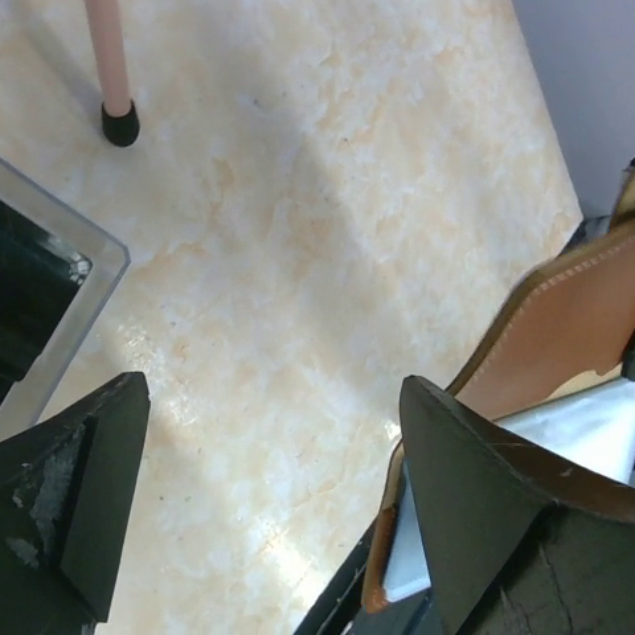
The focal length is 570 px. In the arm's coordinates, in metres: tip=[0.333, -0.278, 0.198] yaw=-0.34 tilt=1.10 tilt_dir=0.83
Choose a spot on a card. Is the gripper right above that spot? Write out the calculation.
Card: pixel (589, 421)
Going straight down, the gripper lands at: (57, 382)
Error right in the image ≈ 0.100 m
Error up in the image ≈ -0.010 m
Image right, in the arm's axes = (cos(yaw), sin(yaw)) = (cos(-0.34), sin(-0.34)) = (0.943, -0.333)
Image up, in the arm's axes = (-sin(yaw), cos(yaw)) = (0.333, 0.943)
Move = error right × image right + error up × image up = 0.100 × (0.943, -0.333) + (-0.010) × (0.333, 0.943) = (0.091, -0.043) m
Goal = tip + move = (0.333, -0.278) + (0.091, -0.043) = (0.424, -0.321) m
Distance to move = √(0.091² + (-0.043)²) = 0.101 m
Lined up (within 0.02 m)? 0.101 ≥ 0.02, so no
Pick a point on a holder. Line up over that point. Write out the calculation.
Holder: pixel (589, 298)
Going straight down, the gripper lands at: (57, 382)
Error right in the image ≈ 0.052 m
Error up in the image ≈ 0.023 m
Image right, in the arm's axes = (cos(yaw), sin(yaw)) = (cos(-0.34), sin(-0.34)) = (0.943, -0.333)
Image up, in the arm's axes = (-sin(yaw), cos(yaw)) = (0.333, 0.943)
Move = error right × image right + error up × image up = 0.052 × (0.943, -0.333) + 0.023 × (0.333, 0.943) = (0.057, 0.004) m
Goal = tip + move = (0.333, -0.278) + (0.057, 0.004) = (0.390, -0.274) m
Distance to move = √(0.057² + 0.004²) = 0.057 m
Lined up before moving (within 0.02 m)? 0.057 ≥ 0.02, so no
